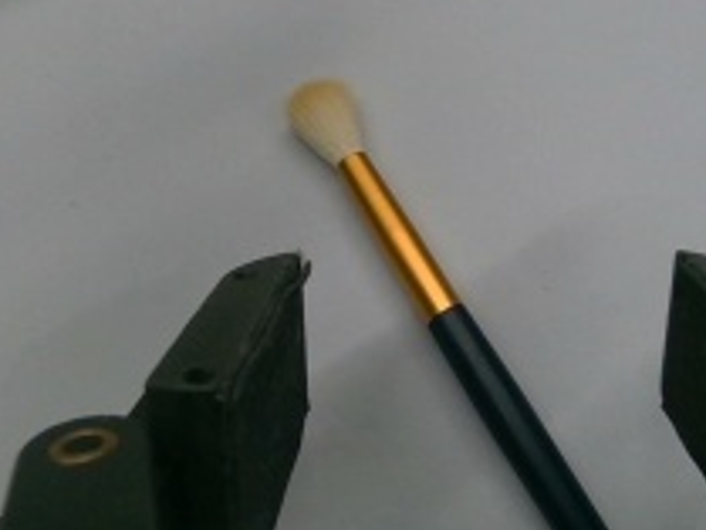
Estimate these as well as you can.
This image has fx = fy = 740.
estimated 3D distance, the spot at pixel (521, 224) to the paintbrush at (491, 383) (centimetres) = 3
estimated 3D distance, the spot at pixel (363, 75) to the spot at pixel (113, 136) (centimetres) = 5
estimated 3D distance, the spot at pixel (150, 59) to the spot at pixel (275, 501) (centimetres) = 11
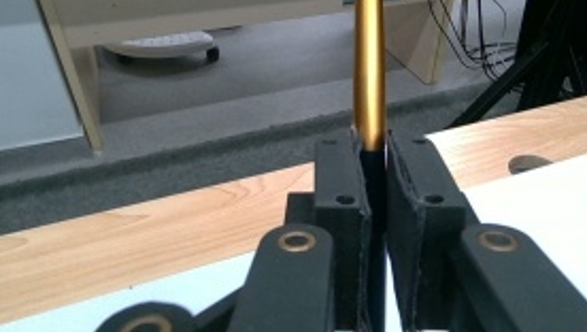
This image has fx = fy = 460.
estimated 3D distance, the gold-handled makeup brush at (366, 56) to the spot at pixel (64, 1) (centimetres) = 126
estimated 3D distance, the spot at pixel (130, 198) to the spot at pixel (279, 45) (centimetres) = 97
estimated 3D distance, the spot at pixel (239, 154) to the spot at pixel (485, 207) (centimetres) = 108
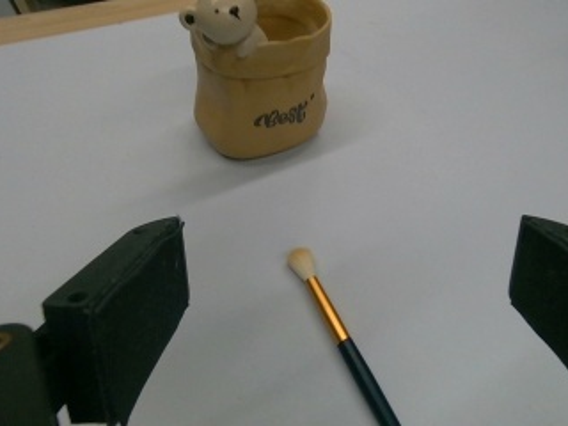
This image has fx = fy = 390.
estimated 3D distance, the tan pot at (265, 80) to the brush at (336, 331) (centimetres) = 13
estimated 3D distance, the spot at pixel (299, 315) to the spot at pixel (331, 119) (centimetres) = 15
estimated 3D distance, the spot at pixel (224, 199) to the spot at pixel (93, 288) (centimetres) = 17
